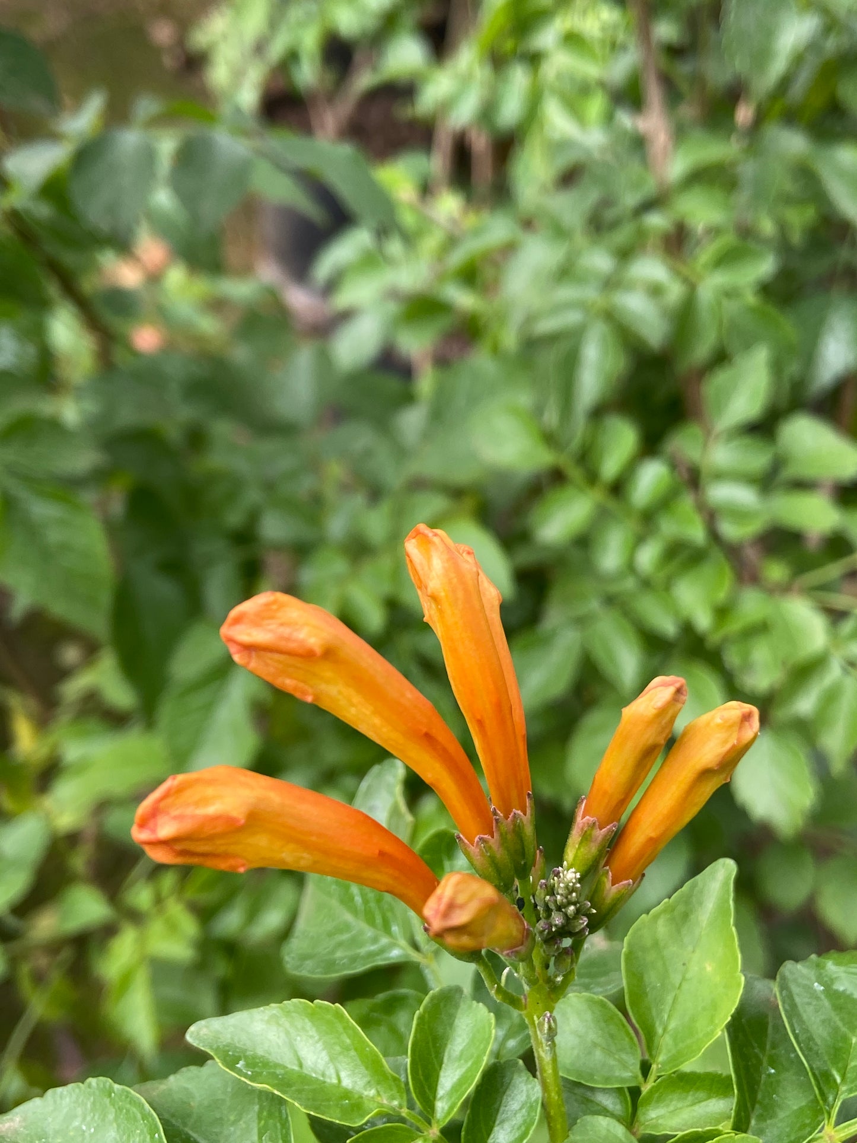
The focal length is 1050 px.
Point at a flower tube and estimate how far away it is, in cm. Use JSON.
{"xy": [276, 832], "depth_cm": 12.9}
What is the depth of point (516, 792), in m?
0.140
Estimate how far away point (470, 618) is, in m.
0.136
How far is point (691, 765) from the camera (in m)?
0.131
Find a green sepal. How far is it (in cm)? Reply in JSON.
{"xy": [588, 844], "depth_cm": 13.6}
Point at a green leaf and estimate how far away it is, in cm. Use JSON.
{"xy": [304, 1057], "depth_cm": 12.3}
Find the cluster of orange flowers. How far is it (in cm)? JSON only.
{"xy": [435, 753], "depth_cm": 13.9}
